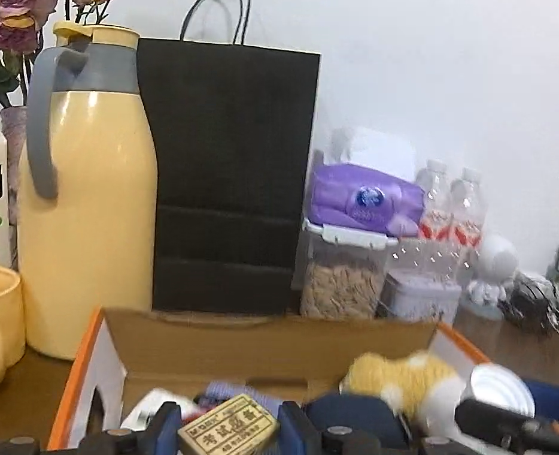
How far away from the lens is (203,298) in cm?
53.8

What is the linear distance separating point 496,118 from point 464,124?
0.225 ft

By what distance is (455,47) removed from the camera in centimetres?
63.7

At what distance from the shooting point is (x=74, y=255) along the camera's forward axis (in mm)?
361

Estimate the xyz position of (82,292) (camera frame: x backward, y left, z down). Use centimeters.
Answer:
(-37.0, 17.6, 5.4)

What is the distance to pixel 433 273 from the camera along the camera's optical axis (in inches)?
25.16

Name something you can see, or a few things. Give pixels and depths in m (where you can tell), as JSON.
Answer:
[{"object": "snack container", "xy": [345, 276], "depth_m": 0.544}, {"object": "dark blue pouch", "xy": [354, 417]}, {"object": "small tan eraser block", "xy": [228, 438], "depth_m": 0.131}, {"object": "open red cardboard box", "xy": [82, 375], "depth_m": 0.249}, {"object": "black paper bag", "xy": [231, 183], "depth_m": 0.521}, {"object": "yellow thermos jug", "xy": [88, 195], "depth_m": 0.354}]

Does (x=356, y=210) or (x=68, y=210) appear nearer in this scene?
(x=68, y=210)

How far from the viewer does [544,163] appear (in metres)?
0.711

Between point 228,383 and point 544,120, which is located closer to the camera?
point 228,383

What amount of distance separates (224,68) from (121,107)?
163 mm

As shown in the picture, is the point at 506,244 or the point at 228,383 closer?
the point at 228,383

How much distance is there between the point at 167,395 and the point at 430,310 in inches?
15.38

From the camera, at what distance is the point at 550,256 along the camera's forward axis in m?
0.758

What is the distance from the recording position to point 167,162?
1.669 ft

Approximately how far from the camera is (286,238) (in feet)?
1.775

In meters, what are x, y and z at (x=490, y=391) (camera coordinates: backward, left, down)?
(-0.187, -0.103, 0.073)

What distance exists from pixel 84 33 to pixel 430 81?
504mm
